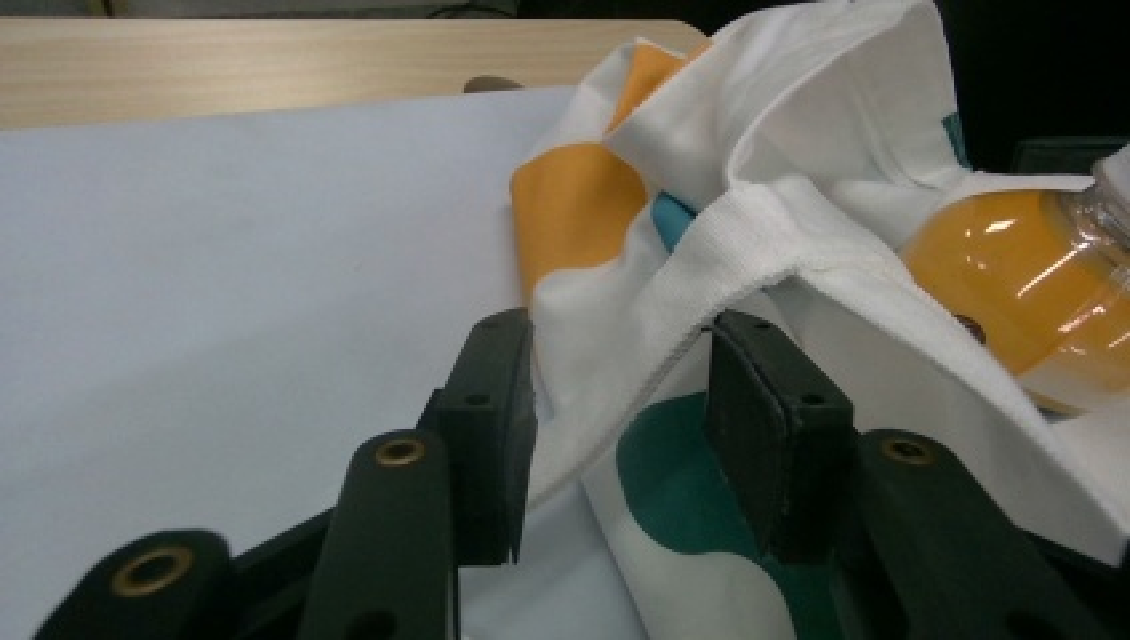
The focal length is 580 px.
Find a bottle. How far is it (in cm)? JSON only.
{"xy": [1019, 257], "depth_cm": 12.9}
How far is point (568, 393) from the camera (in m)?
0.20
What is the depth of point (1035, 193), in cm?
13.4
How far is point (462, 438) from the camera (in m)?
0.07
